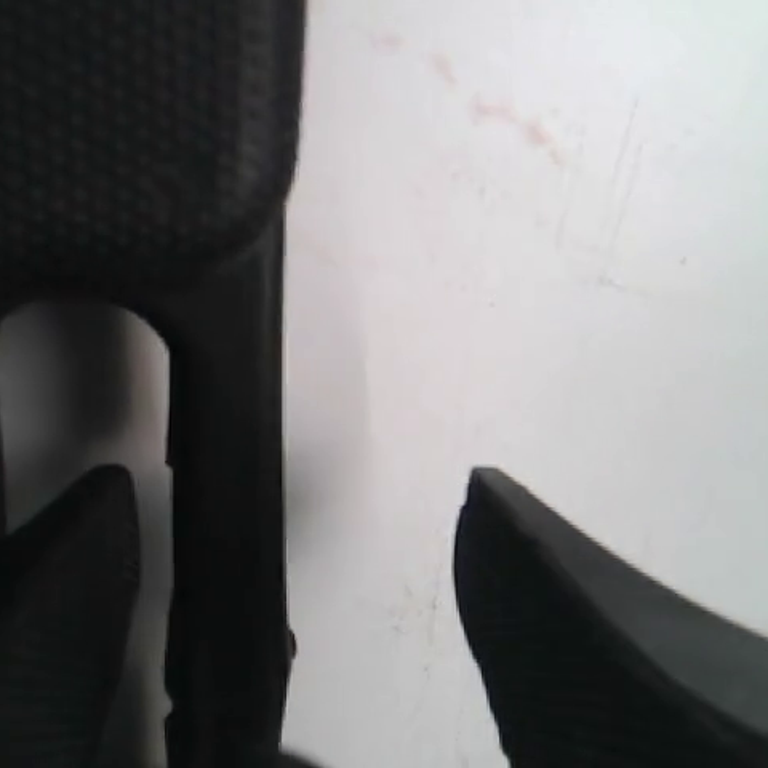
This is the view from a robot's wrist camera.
Compute the up-down displacement of the case seen at (37,160) from the gripper's pointing axis in the tool frame.
Looks like 62 mm up.
The case seen at (37,160), relative to the gripper: left side or right side?
The case seen at (37,160)? left.
